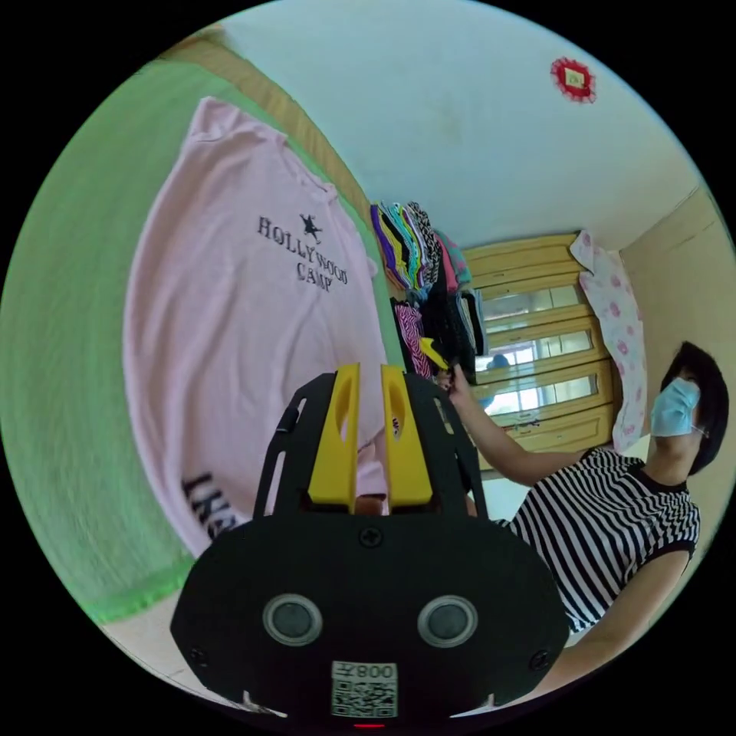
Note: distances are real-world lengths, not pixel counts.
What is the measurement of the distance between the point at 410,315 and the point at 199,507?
1087 mm

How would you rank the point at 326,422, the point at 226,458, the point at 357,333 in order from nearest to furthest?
the point at 326,422, the point at 226,458, the point at 357,333

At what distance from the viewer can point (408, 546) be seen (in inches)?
1.76

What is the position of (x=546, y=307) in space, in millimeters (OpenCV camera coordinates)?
(1513, -577, 1457)

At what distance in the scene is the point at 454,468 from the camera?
69 millimetres

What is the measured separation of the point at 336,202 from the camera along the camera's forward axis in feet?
1.73

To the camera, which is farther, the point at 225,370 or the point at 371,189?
the point at 371,189

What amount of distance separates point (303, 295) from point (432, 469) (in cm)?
35.5

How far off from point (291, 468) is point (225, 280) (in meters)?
0.25

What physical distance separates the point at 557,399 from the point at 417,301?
1.52 meters

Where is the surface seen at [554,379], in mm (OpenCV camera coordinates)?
(1593, 47, 1482)

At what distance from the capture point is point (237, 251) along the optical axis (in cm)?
22.4

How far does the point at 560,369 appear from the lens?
1454 millimetres

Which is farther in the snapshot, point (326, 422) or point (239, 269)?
point (239, 269)

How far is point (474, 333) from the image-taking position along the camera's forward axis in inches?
50.53

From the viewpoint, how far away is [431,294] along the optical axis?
1.39m

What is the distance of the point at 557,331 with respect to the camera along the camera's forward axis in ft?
4.70

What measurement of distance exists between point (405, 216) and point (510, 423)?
5.787 ft

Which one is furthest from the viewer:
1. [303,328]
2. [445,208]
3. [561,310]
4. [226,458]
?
[561,310]

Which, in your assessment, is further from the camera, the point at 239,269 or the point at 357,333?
the point at 357,333

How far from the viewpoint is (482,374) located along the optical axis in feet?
5.59

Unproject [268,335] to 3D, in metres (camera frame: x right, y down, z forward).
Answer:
(-0.137, -0.052, 0.266)

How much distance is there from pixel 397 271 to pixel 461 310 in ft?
1.79
